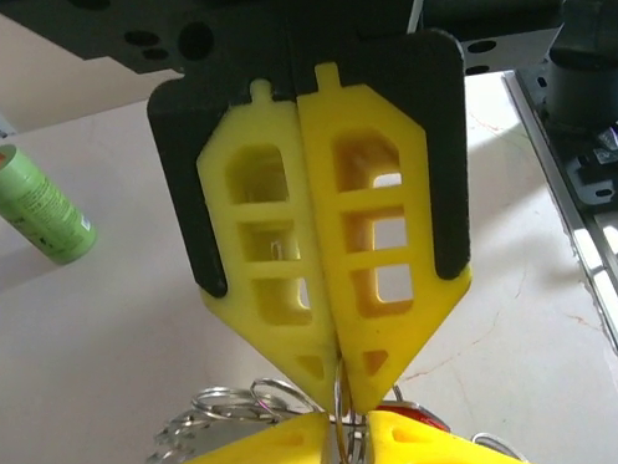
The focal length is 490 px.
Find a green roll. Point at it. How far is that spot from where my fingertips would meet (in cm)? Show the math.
Where the fingertips would meet: pixel (348, 437), depth ≈ 9.4 cm
Green roll: pixel (4, 176), depth ≈ 38.9 cm
Forward = object depth - fingertip depth = 38.9 - 9.4 = 29.5 cm
Right of the fingertips ≈ -27.2 cm
Down from the fingertips ≈ -9.9 cm
Straight-line distance = √(forward² + right² + down²) = √(29.5² + (-27.2)² + (-9.9)²) = 41.3 cm
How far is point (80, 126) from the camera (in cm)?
63.5
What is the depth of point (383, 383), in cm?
9.4
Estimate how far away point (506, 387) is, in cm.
28.4
